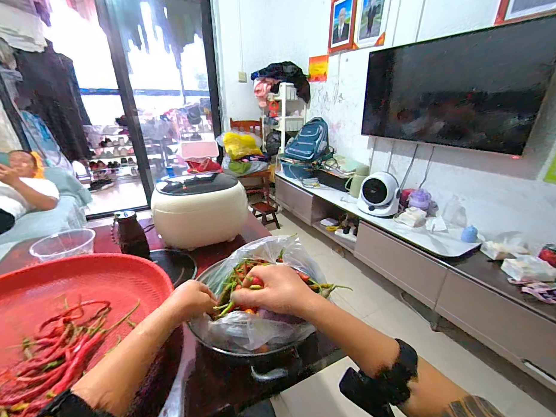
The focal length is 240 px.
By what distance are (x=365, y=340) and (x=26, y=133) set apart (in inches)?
110.84

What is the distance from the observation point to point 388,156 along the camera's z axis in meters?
1.709

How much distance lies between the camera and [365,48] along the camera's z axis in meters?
1.666

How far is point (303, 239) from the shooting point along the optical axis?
219.1 centimetres

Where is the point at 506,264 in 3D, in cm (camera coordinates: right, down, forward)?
(101.8, 25.1, 107.0)

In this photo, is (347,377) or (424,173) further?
(424,173)

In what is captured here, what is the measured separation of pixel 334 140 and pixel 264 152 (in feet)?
2.965

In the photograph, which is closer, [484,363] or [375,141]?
[484,363]

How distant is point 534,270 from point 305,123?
5.861ft

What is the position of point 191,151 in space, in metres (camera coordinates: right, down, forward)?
(-0.910, -0.602, 2.528)

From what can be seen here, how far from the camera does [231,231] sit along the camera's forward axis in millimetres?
788

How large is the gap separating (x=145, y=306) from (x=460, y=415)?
575 millimetres

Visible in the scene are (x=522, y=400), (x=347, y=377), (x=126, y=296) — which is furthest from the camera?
(x=522, y=400)

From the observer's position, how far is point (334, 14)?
1.807 m

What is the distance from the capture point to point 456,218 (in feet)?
4.630

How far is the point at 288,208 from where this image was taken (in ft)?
7.724

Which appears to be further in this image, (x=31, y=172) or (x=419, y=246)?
(x=31, y=172)

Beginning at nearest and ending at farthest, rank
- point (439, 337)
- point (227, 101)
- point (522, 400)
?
point (522, 400) → point (439, 337) → point (227, 101)

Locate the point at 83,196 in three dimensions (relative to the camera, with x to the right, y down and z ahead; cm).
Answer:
(-162.9, -10.2, 201.6)

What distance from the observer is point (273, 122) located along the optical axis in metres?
2.394

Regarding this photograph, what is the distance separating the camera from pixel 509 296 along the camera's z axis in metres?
0.976

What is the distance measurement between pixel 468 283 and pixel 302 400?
34.12 inches

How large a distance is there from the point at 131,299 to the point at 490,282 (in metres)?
1.375
